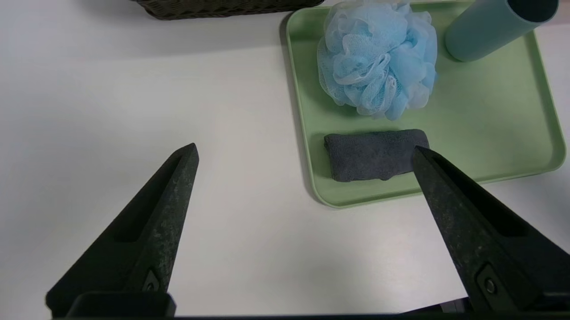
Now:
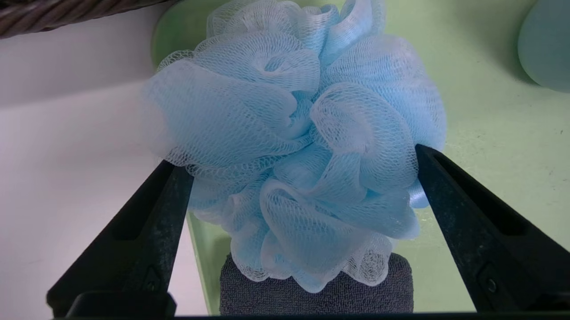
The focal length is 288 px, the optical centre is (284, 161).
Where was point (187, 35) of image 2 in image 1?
[299, 25]
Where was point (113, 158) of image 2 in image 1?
[249, 86]
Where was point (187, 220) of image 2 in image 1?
[292, 123]
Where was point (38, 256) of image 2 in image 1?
hidden
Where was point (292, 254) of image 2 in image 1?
[397, 64]
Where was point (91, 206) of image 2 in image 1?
[230, 114]
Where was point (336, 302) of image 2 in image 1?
[394, 141]
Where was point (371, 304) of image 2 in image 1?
[410, 141]
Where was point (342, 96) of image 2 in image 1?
[406, 15]
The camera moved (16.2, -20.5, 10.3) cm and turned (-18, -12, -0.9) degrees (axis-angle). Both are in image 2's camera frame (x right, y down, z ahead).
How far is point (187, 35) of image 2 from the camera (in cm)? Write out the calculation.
Match in image 1: (299, 25)
Lens distortion: small
Corrected for the turn = (299, 25) rotated by (18, 12, 0.9) degrees = (377, -119)
Disparity in x = 377 − 187 = 190 px
Pixels from centre = 377 − 284 = 93 px
Depth = (focal length × move right − pixels from centre × move ahead) / disparity = (288 × 16.2 − 93 × 10.3) / 190 = (4665.6 − 957.9) / 190 = 3707.7 / 190 = 19.5 cm
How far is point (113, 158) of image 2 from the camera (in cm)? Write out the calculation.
Match in image 1: (249, 86)
Lens distortion: small
Corrected for the turn = (249, 86) rotated by (18, 12, 0.9) degrees = (312, -23)
Disparity in x = 312 − 113 = 199 px
Pixels from centre = 312 − 284 = 28 px
Depth = (focal length × move right − pixels from centre × move ahead) / disparity = (288 × 16.2 − 28 × 10.3) / 199 = (4665.6 − 288.4) / 199 = 4377.2 / 199 = 22.0 cm
